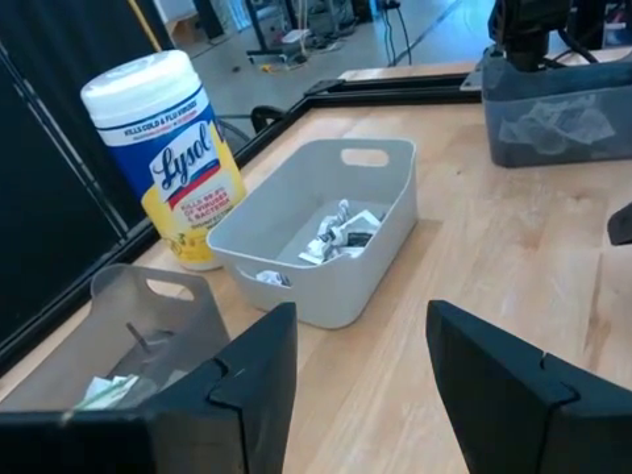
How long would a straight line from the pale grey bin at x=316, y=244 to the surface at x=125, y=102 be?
~21.0 centimetres
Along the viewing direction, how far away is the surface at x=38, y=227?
That's 205.6 centimetres.
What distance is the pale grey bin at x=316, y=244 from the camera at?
Estimated at 41.0 centimetres.
